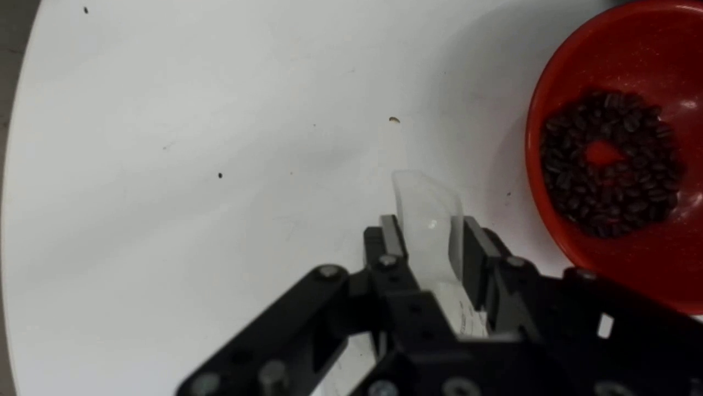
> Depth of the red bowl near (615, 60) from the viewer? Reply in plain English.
23.9 cm, roughly.
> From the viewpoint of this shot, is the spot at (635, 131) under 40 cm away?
Yes
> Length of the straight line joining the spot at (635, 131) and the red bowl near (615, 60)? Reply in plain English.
They're about 4.7 cm apart.
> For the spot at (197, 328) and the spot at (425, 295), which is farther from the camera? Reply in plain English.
The spot at (197, 328) lies farther out.
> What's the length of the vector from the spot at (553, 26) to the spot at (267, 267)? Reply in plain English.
Close to 24.0 cm.
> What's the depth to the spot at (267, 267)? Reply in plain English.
Roughly 24.7 cm.
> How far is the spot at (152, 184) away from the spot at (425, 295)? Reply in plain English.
approx 20.1 cm
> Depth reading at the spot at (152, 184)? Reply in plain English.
Depth: 24.4 cm.
